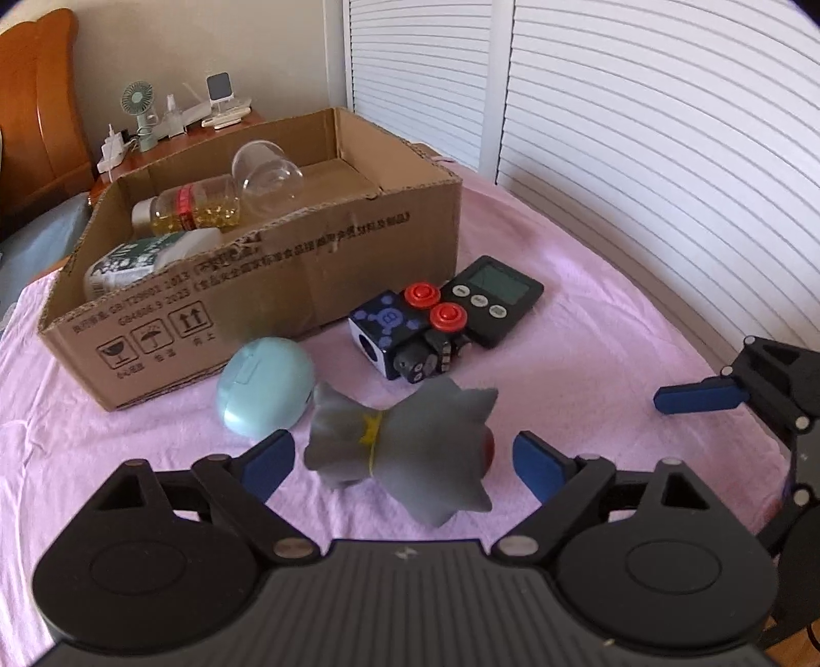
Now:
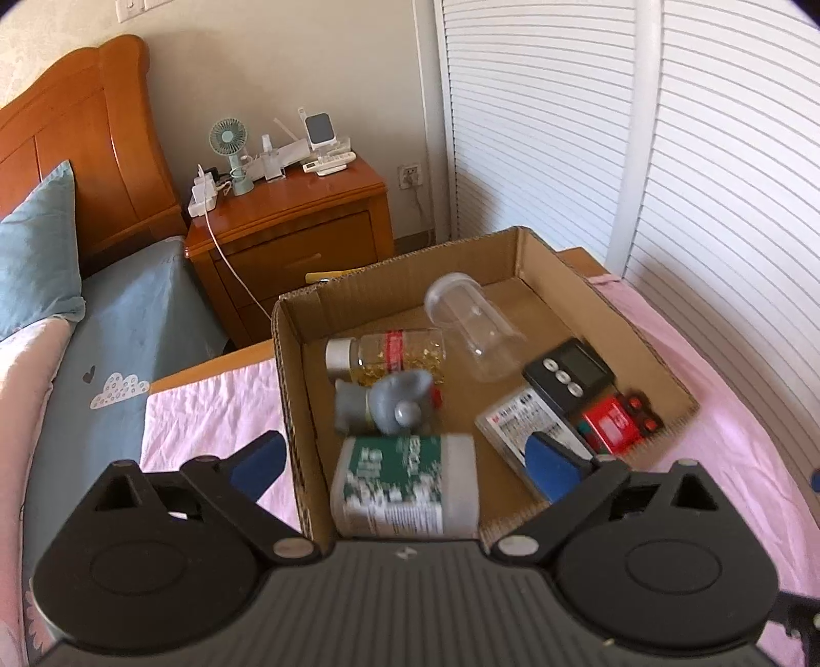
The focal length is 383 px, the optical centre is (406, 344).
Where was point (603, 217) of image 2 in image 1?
[472, 142]
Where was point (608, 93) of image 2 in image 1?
[475, 25]
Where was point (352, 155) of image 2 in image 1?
[248, 110]
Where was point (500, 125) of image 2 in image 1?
[390, 77]
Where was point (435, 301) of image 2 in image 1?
[237, 164]
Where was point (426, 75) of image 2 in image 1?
[329, 39]
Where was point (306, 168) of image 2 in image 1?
[204, 123]
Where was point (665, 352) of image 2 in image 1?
[485, 203]
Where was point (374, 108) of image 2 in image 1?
[278, 71]
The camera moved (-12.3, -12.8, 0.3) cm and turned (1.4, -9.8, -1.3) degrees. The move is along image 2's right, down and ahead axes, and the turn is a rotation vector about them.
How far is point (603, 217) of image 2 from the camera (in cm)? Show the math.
Same point in image 1: (472, 142)
Lens distortion: too large to triangulate
Depth: about 64.4 cm
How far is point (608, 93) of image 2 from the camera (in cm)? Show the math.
Same point in image 1: (475, 25)
Lens distortion: too large to triangulate
Depth: about 48.1 cm
